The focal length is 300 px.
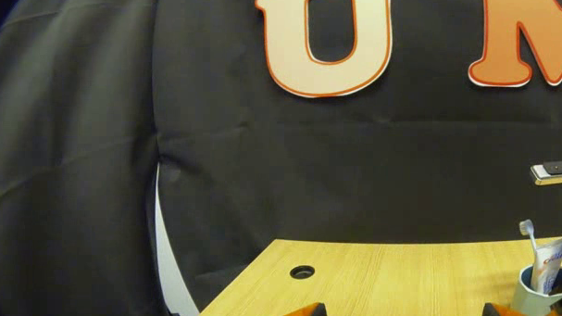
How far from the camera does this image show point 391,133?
0.586 metres

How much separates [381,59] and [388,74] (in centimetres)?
3.9

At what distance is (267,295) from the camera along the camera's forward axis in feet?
1.900

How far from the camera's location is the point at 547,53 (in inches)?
14.75

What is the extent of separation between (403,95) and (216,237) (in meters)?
0.730

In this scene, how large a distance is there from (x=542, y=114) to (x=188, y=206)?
1.011 meters

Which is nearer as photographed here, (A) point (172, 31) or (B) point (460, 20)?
(B) point (460, 20)

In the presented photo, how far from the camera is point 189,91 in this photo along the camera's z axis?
829 mm

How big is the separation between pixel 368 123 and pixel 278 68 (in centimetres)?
25.9

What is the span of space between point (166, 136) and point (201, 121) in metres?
0.169

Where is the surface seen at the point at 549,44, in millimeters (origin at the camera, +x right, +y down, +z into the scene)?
(492, -287, 367)

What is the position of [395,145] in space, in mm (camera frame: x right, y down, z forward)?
(239, -33, 588)

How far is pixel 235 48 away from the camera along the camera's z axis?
2.412 feet

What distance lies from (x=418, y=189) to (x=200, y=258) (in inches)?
31.17

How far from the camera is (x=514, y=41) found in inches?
16.02

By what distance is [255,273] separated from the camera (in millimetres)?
671

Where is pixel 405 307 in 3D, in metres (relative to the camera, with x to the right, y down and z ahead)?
(0.204, 0.313, 0.444)

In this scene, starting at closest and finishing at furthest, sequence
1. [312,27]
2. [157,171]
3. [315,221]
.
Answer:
1. [312,27]
2. [315,221]
3. [157,171]

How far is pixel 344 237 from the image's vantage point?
0.719 m

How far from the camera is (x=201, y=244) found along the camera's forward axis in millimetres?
961

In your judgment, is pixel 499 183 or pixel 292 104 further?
pixel 292 104

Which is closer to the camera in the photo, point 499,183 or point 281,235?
point 499,183

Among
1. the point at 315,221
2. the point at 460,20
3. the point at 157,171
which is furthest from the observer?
the point at 157,171
